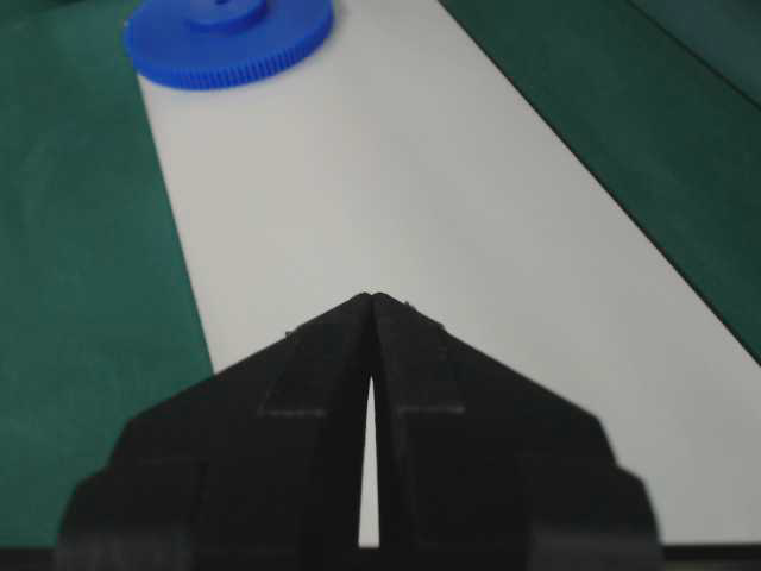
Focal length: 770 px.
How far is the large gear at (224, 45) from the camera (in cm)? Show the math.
Physical span ≈ 13.5 cm
Endpoints: (125, 45), (320, 45)
Apparent span = 320 − 125 = 195 px
Distance from the camera = focal length × physical span ÷ apparent span = 770 × 13.5 ÷ 195 = 53.3 cm
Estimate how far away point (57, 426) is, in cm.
36.6
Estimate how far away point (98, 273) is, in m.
0.43
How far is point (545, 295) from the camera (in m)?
0.35
